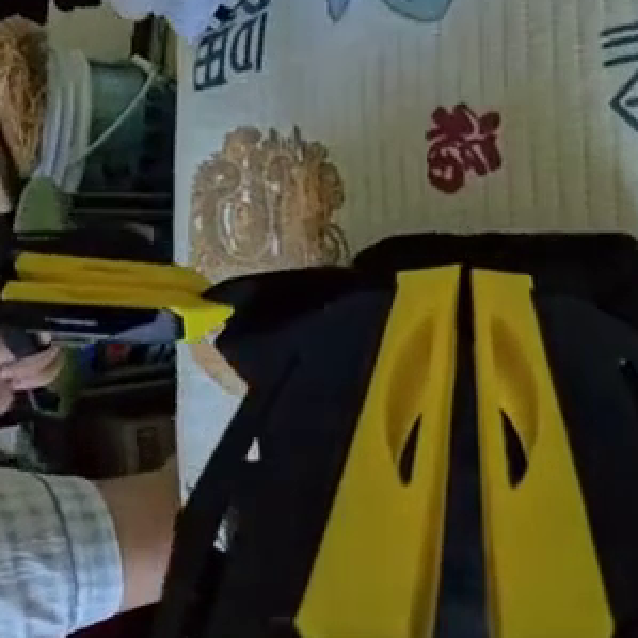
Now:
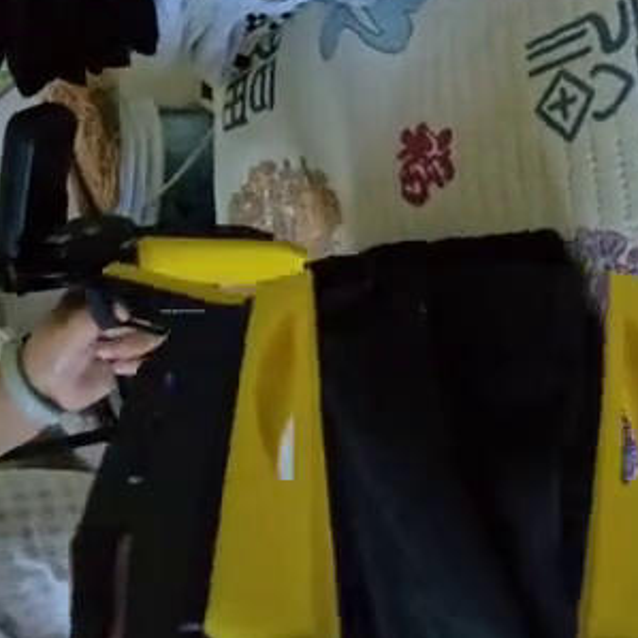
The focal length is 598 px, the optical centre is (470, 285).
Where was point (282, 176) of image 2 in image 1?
[267, 146]
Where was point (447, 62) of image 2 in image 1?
[497, 39]
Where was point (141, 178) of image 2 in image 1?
[65, 137]
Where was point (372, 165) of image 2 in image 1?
[390, 144]
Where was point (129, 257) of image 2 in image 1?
moved
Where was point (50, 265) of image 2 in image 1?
moved
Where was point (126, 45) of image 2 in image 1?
out of view
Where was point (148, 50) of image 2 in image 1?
out of view
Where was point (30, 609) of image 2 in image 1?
out of view
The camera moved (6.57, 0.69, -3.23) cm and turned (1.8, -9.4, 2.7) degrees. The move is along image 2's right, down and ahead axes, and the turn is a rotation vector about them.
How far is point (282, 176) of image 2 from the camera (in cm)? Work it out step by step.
In image 1: (267, 146)
Lens distortion: too large to triangulate
Depth ≈ 42.9 cm
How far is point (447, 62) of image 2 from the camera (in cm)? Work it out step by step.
In image 1: (497, 39)
Lens distortion: too large to triangulate
Depth ≈ 30.8 cm
